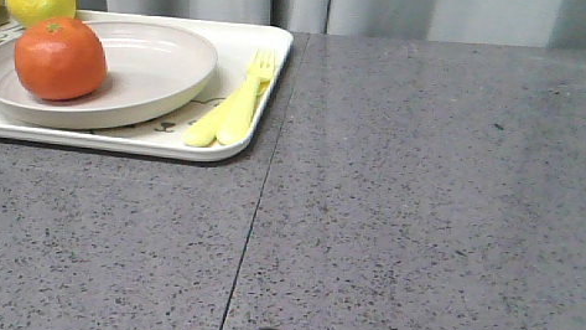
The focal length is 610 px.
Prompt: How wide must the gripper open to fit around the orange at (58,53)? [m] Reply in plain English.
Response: Width-wise, the orange at (58,53) comes in at 0.067 metres.

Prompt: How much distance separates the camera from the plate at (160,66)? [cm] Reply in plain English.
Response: Relative to the camera, the plate at (160,66) sits at a depth of 57.0 centimetres.

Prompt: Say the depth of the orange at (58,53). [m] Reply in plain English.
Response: From the lens, the orange at (58,53) is about 0.470 metres away.

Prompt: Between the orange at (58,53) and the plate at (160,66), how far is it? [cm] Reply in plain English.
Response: The distance from the plate at (160,66) to the orange at (58,53) is 11.9 centimetres.

